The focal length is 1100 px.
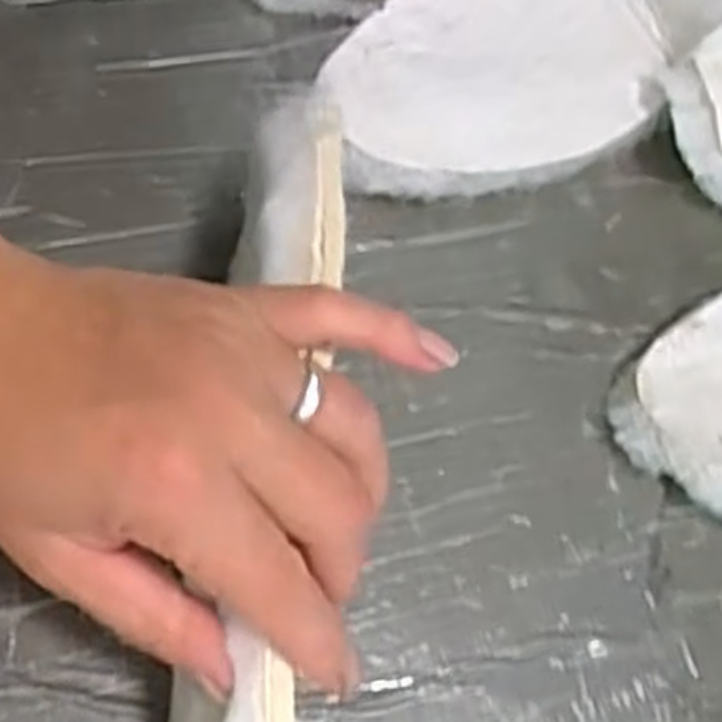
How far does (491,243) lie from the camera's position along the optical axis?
0.429 m

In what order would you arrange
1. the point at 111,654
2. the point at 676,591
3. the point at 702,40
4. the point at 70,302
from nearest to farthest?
the point at 70,302
the point at 111,654
the point at 676,591
the point at 702,40

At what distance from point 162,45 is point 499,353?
178mm

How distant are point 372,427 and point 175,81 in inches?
8.05

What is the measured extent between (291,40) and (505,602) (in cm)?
22.6

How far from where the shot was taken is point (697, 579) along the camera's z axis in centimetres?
40.1

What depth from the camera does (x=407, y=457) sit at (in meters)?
0.392

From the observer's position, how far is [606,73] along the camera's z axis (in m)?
0.448

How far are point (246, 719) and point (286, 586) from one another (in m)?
0.039

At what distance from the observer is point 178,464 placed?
0.244 meters

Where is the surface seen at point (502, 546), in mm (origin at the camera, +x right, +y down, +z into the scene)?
(46, 60, 390)

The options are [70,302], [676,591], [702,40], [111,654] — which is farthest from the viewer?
[702,40]

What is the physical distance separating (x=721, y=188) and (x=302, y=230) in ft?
0.684

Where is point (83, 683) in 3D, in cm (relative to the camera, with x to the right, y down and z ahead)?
(-8.5, 9.7, 34.3)

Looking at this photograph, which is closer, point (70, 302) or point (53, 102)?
point (70, 302)

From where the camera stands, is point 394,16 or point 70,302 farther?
point 394,16

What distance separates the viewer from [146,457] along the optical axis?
0.800ft

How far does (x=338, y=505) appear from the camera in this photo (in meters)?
0.273

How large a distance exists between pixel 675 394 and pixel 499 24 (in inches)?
6.26

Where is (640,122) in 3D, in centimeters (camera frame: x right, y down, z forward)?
(10.9, -9.5, 44.4)

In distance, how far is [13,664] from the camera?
34.0cm

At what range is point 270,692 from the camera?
0.283m

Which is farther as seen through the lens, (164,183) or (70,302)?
(164,183)
